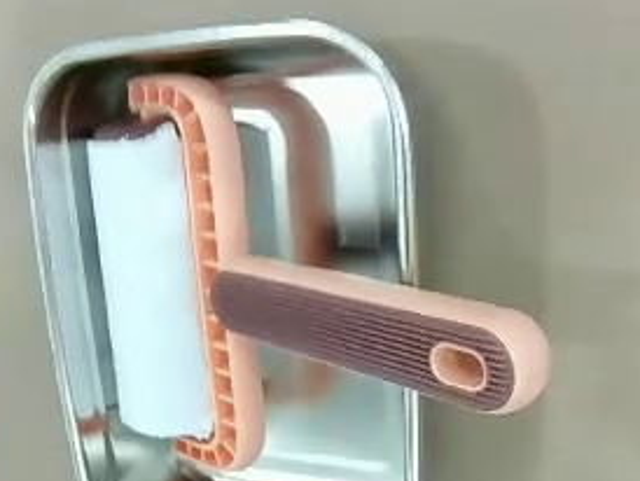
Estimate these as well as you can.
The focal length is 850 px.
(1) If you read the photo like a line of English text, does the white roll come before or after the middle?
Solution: before
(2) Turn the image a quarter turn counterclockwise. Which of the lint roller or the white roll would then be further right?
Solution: the lint roller
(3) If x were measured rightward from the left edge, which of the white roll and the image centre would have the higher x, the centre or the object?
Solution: the centre
